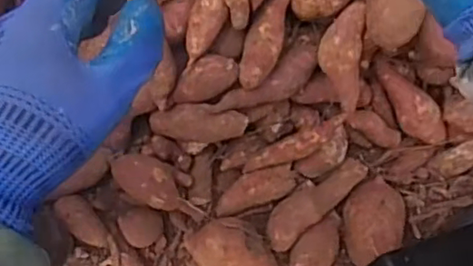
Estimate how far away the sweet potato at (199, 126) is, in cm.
69.2
